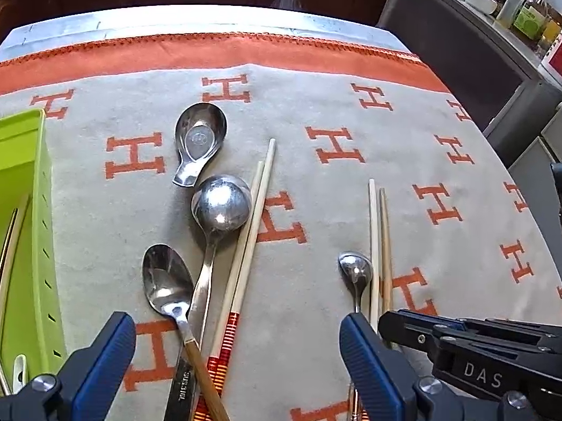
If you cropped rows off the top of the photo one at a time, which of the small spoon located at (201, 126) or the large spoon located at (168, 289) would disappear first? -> the small spoon
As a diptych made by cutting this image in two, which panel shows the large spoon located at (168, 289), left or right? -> left
